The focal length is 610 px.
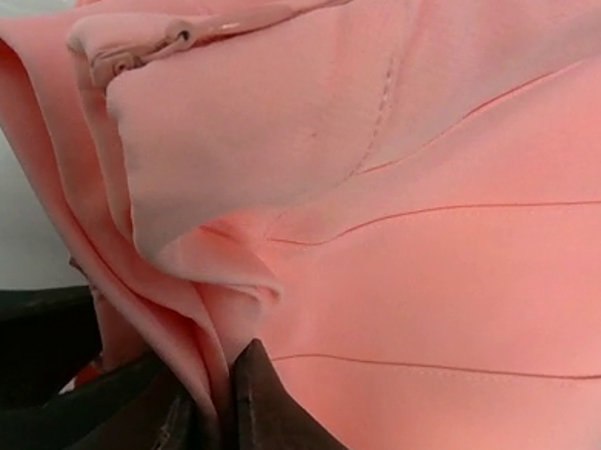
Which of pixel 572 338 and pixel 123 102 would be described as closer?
pixel 123 102

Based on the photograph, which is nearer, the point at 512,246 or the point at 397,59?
the point at 397,59

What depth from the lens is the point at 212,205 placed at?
0.126 meters

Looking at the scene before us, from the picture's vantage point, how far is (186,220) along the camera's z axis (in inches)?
4.84

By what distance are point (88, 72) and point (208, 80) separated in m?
0.024

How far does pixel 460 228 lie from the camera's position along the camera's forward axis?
176mm

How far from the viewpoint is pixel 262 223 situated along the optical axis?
15.7 centimetres

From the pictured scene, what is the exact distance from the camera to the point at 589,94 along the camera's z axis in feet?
0.554

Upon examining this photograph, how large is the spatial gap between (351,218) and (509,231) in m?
0.046

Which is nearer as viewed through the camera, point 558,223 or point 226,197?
point 226,197

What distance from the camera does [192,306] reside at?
0.400ft

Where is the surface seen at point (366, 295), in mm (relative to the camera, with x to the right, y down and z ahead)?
(19, 21, 177)

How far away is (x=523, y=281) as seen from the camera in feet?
0.598

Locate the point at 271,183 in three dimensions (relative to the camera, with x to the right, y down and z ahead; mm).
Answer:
(-7, -9, 134)

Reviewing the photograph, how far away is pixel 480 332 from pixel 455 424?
0.099ft

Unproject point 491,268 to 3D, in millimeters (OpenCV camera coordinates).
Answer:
(54, 13, 180)

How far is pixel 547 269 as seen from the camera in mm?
182

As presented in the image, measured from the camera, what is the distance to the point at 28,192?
19.2cm

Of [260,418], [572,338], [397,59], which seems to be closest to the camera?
[260,418]

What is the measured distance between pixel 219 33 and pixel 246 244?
0.175 feet

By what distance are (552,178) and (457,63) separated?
0.170 feet

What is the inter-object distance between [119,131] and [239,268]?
4.0cm

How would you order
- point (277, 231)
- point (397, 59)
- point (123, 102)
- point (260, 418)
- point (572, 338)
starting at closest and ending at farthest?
1. point (260, 418)
2. point (123, 102)
3. point (397, 59)
4. point (277, 231)
5. point (572, 338)
